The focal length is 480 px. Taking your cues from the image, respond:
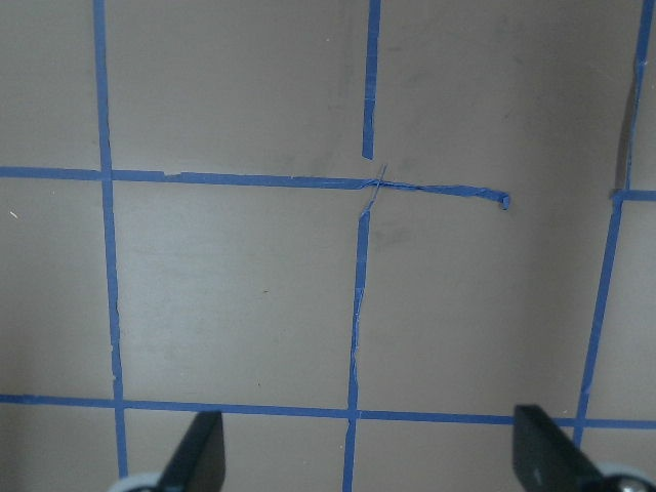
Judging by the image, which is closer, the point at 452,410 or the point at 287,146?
the point at 287,146

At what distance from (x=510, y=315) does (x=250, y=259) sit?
26.1 centimetres

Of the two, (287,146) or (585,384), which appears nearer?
(287,146)

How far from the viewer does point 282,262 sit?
462mm

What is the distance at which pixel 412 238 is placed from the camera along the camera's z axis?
1.489 feet

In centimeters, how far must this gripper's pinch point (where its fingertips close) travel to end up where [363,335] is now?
31.8

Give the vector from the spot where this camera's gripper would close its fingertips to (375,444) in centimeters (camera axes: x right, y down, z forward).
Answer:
(3.7, 14.9, 34.1)

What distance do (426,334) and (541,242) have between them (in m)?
0.141

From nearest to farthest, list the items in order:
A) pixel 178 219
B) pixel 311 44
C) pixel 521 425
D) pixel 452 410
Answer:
pixel 521 425, pixel 311 44, pixel 178 219, pixel 452 410

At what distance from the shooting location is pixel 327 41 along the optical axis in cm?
41.8

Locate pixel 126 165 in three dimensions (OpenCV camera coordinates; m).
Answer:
(-0.189, -0.077, 0.445)

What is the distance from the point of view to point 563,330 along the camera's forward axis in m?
0.471

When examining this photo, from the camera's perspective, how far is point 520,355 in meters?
0.477

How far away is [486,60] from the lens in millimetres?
419

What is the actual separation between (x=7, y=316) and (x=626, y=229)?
0.613 metres

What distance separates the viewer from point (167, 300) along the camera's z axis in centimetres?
47.2

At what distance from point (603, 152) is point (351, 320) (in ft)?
0.923

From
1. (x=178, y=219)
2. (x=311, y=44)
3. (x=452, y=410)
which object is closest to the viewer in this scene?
(x=311, y=44)

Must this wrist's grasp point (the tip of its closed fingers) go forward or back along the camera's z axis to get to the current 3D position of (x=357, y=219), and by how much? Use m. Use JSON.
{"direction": "forward", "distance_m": 0.291}

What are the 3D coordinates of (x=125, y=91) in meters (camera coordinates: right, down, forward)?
(-0.185, -0.141, 0.431)

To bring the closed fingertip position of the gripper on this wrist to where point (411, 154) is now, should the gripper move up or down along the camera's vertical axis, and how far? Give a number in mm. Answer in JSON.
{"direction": "up", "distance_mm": 144}

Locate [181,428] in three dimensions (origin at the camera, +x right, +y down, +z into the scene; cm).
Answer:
(-15.5, 19.1, 50.2)

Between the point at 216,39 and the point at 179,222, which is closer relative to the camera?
the point at 216,39

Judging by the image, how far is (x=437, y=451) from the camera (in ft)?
1.646

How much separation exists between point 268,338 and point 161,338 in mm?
108

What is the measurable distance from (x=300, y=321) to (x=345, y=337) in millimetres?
48

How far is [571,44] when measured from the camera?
0.414 metres
